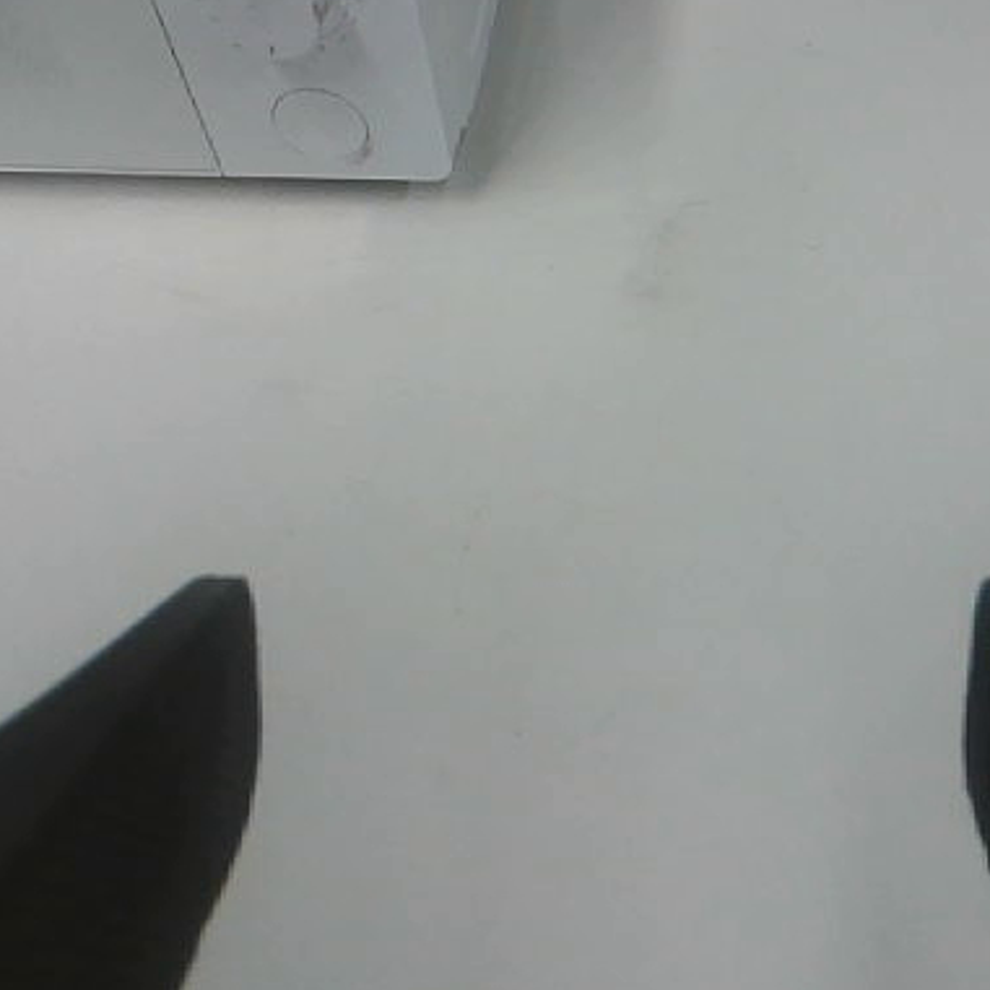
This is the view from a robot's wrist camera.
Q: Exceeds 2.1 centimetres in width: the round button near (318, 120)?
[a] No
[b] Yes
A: b
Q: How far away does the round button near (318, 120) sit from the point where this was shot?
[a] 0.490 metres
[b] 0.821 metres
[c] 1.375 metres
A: a
